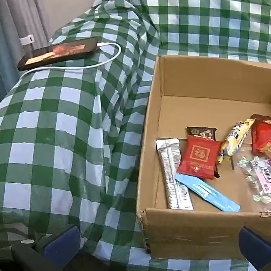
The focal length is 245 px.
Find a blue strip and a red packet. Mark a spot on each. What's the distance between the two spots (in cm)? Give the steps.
Blue strip: pixel (209, 193), depth ≈ 36.5 cm
Red packet: pixel (199, 157), depth ≈ 39.0 cm
Difference across the image ≈ 5.7 cm
Depth difference = 39.0 - 36.5 = 2.5 cm
Distance = √(difference across the image² + depth difference²) = √(5.7² + 2.5²) = 6.2 cm
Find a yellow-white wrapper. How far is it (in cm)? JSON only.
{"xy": [235, 141], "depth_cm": 41.2}
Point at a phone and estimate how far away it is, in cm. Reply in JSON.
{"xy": [57, 52], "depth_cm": 40.7}
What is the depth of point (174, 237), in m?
0.286
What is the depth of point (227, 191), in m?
0.378
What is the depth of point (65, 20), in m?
0.856
